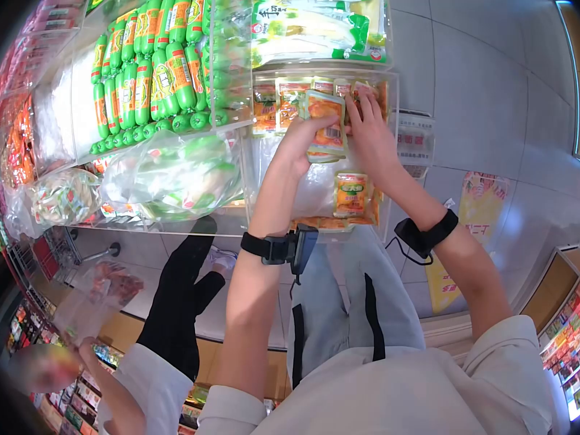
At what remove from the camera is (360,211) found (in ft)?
1.459

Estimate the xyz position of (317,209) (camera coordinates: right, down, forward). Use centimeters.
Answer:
(5.7, -1.6, 45.4)

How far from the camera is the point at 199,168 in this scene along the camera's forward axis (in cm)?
30.3

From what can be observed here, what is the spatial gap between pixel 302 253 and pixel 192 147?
22.0 centimetres

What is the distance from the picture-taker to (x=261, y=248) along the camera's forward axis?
27.3 centimetres

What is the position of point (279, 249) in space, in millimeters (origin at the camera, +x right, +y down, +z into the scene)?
(-13, 39, 276)

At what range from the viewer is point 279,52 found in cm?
25.9

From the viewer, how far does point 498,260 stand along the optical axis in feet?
4.019

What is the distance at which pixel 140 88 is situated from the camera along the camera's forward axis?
0.682 ft

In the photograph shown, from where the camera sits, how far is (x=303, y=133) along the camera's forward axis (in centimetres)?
28.3

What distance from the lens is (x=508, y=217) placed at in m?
1.074

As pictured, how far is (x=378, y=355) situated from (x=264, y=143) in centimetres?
44.7

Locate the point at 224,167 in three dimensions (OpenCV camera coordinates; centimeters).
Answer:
(-10.2, -7.8, 33.3)

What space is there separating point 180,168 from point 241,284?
18.6 centimetres

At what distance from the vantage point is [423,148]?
2.784 ft

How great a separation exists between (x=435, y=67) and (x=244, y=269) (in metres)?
1.215

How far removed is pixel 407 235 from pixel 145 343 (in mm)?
809

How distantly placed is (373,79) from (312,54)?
131 millimetres
